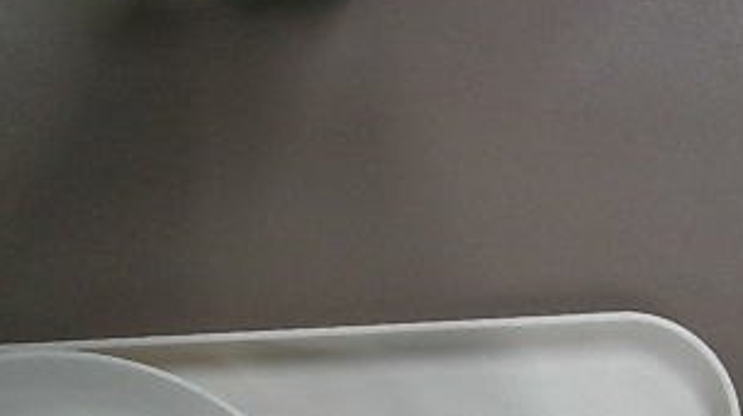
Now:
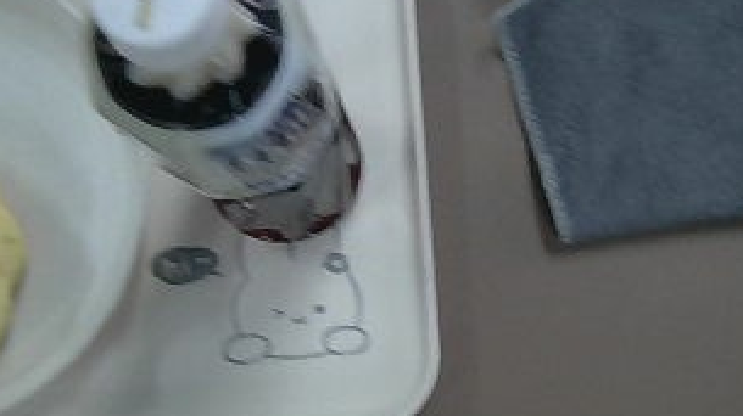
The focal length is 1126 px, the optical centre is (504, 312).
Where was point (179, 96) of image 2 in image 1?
out of view
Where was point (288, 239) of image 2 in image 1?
out of view
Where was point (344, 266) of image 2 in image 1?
out of view
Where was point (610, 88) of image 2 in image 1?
out of view
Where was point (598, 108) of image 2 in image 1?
out of view
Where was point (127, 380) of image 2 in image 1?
out of view
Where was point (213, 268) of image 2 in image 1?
out of view
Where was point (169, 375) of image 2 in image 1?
out of view
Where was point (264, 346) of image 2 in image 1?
out of view
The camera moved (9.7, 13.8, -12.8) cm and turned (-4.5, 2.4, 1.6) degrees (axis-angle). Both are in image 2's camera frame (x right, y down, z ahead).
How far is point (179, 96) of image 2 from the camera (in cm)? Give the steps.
In image 1: out of view, so can't triangulate
Estimated depth ≈ 29.5 cm
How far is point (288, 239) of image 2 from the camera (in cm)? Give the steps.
In image 1: out of view, so can't triangulate
Estimated depth ≈ 46.2 cm
